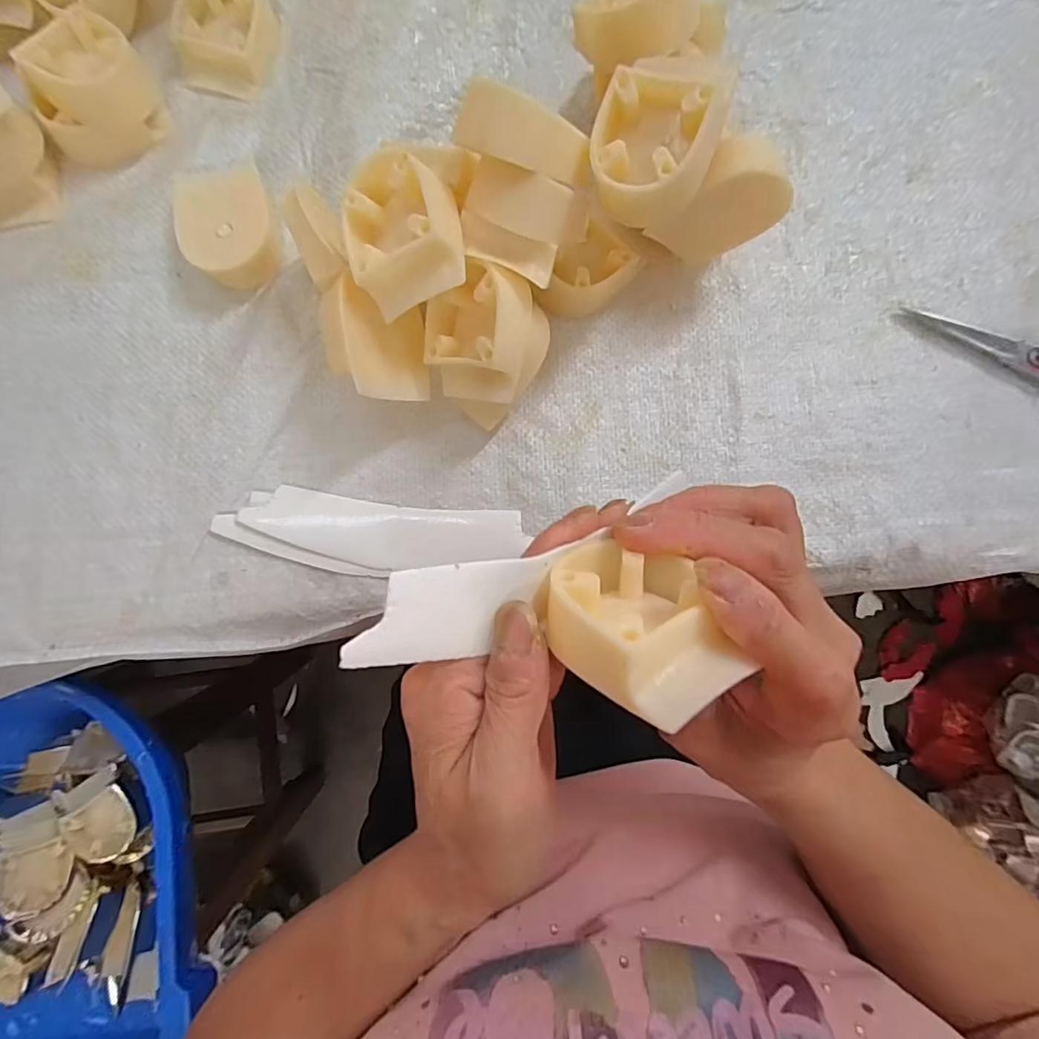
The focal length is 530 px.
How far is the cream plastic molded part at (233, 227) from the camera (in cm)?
28.8
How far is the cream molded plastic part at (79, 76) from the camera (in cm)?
28.1
